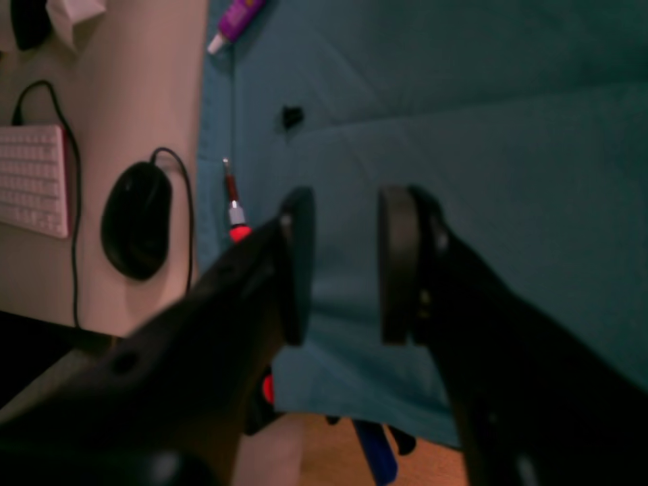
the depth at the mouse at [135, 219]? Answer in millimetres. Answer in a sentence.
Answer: The z-distance from the camera to the mouse at [135, 219] is 314 mm.
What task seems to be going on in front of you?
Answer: Your open gripper is held over a cloth-covered surface, perhaps about to pick up the small dark object lying on it.
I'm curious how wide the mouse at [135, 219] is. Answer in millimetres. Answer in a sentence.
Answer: The real-world width of the mouse at [135, 219] is close to 57 mm.
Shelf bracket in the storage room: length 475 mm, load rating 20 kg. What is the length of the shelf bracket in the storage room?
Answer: The shelf bracket is 475 mm long.
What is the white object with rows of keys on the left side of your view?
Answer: It is a computer keyboard.
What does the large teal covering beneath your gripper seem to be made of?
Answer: Fabric
